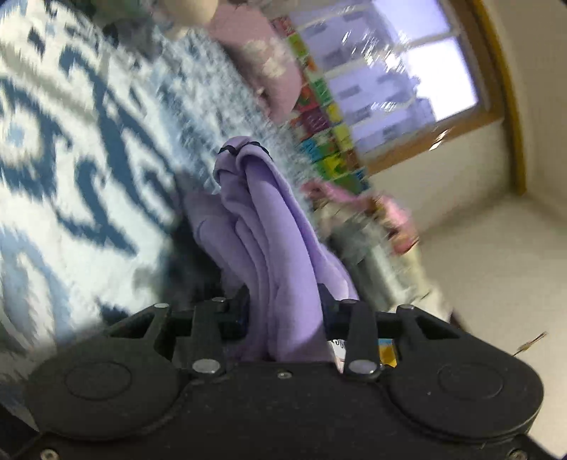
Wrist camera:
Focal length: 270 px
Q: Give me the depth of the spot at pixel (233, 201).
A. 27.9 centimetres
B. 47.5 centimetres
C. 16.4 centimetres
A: C. 16.4 centimetres
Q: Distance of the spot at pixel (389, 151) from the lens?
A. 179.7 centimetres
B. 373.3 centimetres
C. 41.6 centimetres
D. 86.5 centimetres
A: A. 179.7 centimetres
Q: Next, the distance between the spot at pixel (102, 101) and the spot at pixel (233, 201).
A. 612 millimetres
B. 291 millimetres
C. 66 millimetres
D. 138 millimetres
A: D. 138 millimetres
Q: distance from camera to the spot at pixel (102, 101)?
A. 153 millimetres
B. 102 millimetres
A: A. 153 millimetres
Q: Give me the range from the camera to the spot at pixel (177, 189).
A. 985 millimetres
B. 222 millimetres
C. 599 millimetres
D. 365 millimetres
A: B. 222 millimetres
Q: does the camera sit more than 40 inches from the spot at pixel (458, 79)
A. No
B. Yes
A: B. Yes
